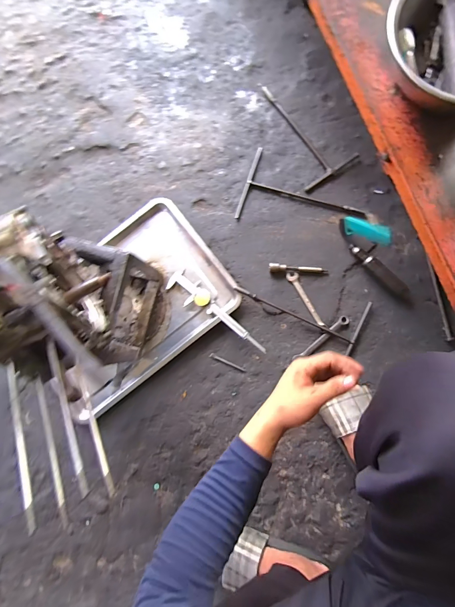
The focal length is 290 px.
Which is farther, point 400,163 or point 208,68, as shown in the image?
point 208,68

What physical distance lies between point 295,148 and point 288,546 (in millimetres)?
907

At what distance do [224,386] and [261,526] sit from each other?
30.1cm

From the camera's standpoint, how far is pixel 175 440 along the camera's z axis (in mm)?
664

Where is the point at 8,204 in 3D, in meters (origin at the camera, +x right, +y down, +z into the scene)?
(-0.600, -0.273, 0.785)

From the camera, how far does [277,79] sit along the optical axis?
2.439 feet

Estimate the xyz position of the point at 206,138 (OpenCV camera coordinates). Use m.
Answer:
(-0.054, -0.428, 0.743)

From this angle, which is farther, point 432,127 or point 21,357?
point 432,127

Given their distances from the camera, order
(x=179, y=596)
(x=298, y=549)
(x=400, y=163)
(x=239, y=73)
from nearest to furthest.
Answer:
1. (x=179, y=596)
2. (x=400, y=163)
3. (x=298, y=549)
4. (x=239, y=73)

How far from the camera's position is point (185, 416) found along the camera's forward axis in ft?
2.17

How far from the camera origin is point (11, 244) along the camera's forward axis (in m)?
0.36

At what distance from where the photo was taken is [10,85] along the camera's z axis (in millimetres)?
829

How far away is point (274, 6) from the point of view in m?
0.77

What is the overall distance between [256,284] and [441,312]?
1.342 feet

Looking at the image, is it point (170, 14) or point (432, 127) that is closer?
point (432, 127)

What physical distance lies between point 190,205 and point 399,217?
50.0cm

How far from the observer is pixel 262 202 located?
2.320 ft

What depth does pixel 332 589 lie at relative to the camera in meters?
0.40

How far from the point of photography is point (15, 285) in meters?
0.26

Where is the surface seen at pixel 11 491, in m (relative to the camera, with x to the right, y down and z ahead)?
(-0.513, 0.446, 0.678)

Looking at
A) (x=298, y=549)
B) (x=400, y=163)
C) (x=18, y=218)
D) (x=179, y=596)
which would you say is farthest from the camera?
(x=298, y=549)

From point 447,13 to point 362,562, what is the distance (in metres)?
0.86

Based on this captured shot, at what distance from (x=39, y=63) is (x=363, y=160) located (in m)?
0.96
